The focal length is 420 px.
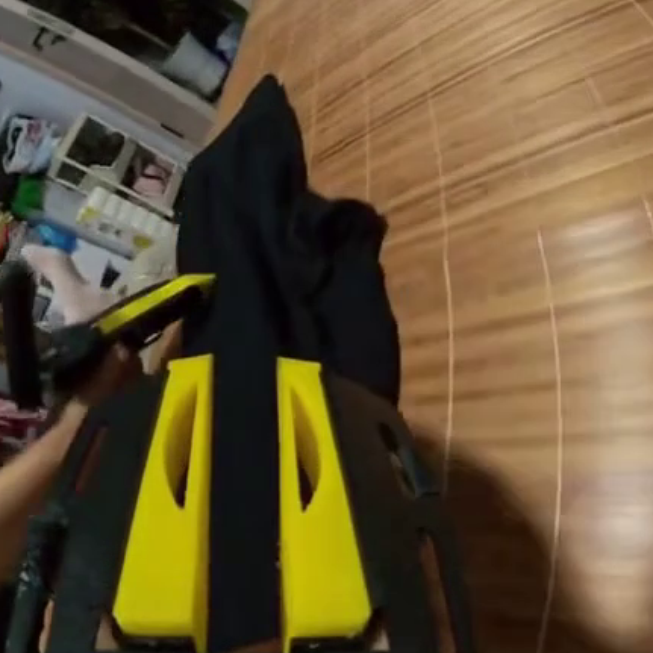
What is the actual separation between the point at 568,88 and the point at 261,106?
36.6 cm

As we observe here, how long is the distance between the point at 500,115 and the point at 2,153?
2.673 metres

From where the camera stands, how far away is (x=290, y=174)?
1.306 feet

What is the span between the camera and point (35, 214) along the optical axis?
2.043 metres

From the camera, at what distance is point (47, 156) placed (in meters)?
1.935

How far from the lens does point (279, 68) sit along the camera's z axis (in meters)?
0.567

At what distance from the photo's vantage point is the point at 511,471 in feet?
0.601

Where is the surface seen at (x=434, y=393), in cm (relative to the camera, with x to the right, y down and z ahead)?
(5.9, 3.5, 22.8)

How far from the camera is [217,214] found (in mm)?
428

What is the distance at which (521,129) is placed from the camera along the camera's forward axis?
24.7 cm

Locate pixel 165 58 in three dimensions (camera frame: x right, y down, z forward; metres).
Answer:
(-1.057, -1.970, 2.617)

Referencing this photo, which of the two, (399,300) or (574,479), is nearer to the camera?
(574,479)

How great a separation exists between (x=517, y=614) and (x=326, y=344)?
0.633ft

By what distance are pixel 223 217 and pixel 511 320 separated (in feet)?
0.985

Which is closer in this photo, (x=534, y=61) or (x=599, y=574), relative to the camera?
(x=599, y=574)

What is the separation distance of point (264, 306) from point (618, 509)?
264 mm

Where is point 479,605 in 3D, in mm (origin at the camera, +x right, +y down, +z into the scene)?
(76, 123, 163)

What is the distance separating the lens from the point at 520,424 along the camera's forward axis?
190mm

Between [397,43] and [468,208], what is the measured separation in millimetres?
237

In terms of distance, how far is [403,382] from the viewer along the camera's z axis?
24.4 cm

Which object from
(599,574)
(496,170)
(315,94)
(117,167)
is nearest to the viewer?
(599,574)

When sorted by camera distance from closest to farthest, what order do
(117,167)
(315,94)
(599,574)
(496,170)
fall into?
(599,574) → (496,170) → (315,94) → (117,167)

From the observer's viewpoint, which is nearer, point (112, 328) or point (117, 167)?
point (112, 328)
